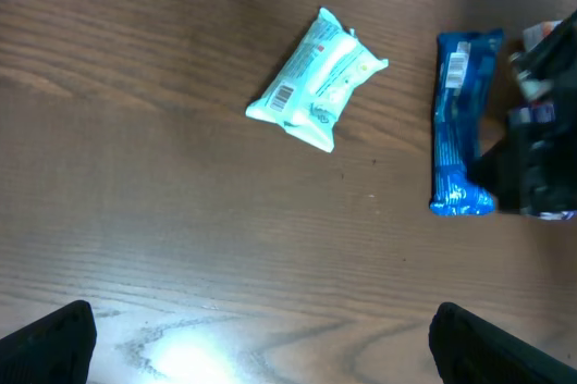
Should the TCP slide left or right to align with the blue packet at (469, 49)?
I'd say right.
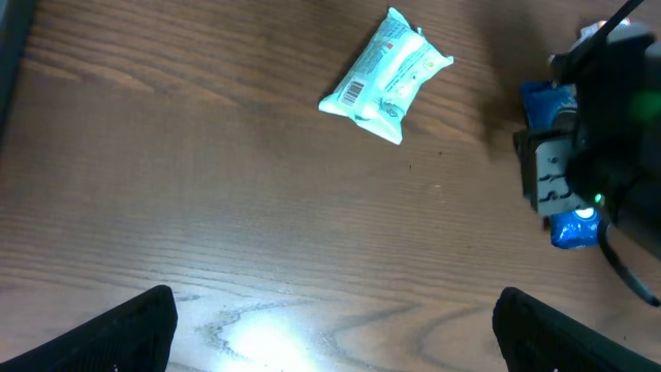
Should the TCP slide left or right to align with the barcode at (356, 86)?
I'd say right.
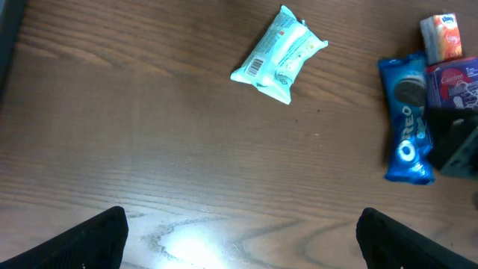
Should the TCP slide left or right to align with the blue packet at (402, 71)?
I'd say right.
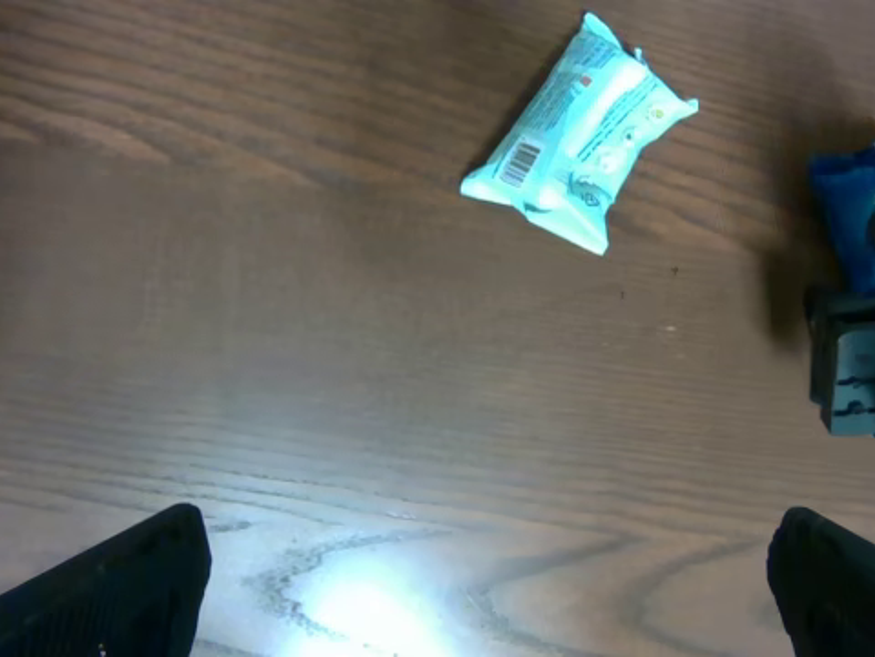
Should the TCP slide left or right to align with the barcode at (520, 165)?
I'd say right.
